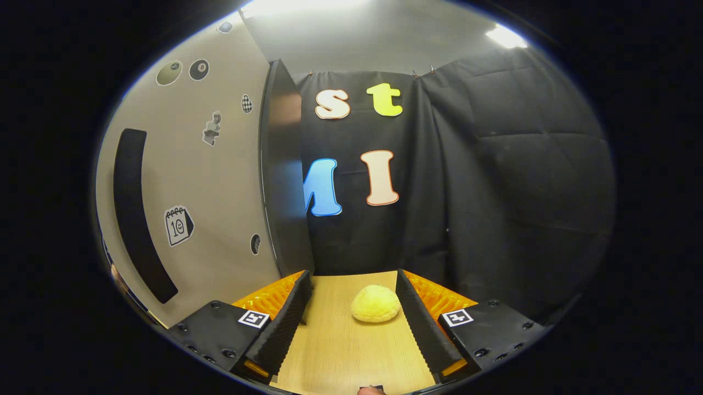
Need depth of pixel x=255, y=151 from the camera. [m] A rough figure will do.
0.31
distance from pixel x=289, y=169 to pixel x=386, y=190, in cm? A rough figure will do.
51
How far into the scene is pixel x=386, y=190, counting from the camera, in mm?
846
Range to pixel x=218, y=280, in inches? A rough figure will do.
7
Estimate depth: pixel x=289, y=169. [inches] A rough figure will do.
19
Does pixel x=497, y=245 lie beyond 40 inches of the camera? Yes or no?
no
